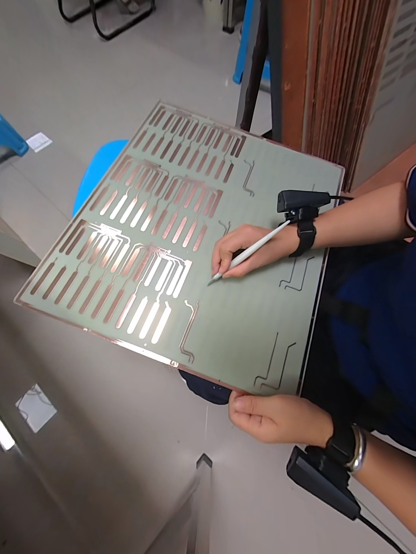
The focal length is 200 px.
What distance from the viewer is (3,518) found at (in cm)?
61.8

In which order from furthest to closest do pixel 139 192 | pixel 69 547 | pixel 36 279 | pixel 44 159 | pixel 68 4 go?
pixel 68 4 → pixel 44 159 → pixel 69 547 → pixel 139 192 → pixel 36 279

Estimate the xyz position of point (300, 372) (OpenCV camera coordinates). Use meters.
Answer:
(0.141, 0.144, 0.310)

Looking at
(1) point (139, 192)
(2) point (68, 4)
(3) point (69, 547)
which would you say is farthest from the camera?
(2) point (68, 4)

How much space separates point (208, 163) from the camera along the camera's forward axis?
1.350 feet

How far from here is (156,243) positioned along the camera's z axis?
341mm

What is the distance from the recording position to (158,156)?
0.406 m

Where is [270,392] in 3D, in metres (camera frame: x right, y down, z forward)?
(0.090, 0.167, 0.294)

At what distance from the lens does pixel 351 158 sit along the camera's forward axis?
0.541 metres

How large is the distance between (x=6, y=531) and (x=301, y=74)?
4.977 ft

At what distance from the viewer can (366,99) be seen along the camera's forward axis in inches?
17.76

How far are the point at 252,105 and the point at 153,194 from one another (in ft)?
1.754

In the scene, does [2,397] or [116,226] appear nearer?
[116,226]

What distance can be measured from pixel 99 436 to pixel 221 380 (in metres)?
0.673

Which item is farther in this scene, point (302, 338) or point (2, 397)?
point (2, 397)

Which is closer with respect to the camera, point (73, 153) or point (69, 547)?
point (69, 547)

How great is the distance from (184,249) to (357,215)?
27.0 centimetres

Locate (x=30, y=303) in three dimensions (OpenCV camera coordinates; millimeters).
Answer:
(-253, 38, 291)

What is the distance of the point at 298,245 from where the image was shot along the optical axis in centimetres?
31.6

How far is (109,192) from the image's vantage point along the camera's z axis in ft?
1.191

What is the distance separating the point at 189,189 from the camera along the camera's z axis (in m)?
0.381

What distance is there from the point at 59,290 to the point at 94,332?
0.084 metres

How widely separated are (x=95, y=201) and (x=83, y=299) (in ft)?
0.567
